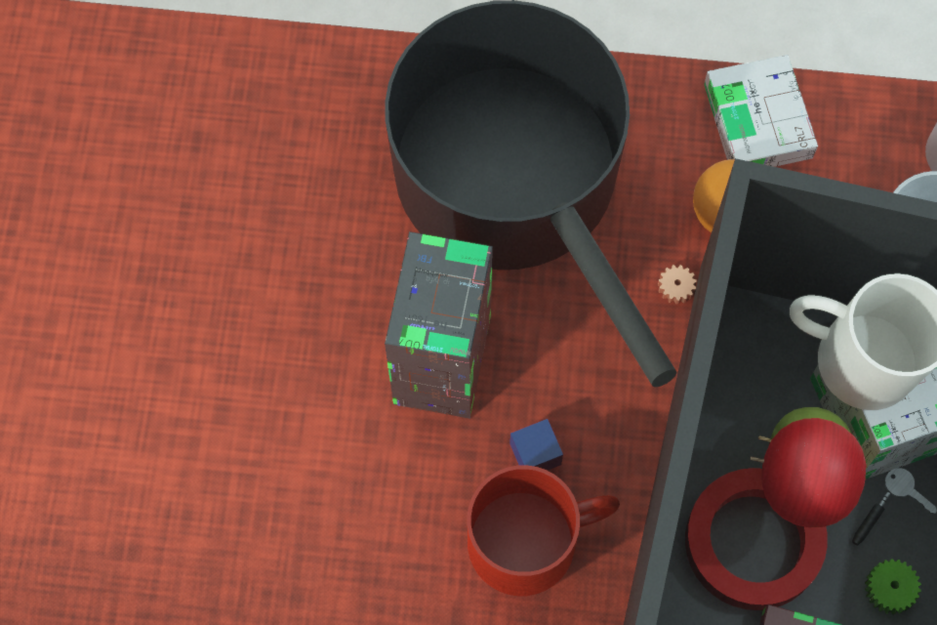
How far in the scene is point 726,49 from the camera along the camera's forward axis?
2381mm

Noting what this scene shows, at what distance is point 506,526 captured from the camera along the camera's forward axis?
58.47 inches

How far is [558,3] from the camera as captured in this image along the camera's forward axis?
240.5 cm

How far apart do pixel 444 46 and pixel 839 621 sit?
578 millimetres

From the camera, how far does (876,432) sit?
1409 millimetres

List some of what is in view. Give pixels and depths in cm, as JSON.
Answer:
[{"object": "mug", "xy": [882, 333], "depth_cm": 142.9}, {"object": "box", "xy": [760, 112], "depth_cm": 158.5}]

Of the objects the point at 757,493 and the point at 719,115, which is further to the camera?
the point at 719,115

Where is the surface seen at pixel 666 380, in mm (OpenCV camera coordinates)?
(151, 52, 1394)

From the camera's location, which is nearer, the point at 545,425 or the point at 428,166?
the point at 545,425

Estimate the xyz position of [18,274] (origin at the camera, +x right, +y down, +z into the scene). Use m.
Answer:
(-0.386, -0.032, 1.566)

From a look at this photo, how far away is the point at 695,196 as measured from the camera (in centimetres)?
154.6

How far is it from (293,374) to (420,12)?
979 mm

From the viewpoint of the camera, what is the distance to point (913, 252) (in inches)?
55.28

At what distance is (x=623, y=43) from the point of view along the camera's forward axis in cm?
238.4

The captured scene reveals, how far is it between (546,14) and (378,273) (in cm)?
26.1

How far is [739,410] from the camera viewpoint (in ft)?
4.983

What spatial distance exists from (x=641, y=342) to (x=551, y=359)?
0.513 ft

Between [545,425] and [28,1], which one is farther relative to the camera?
[28,1]
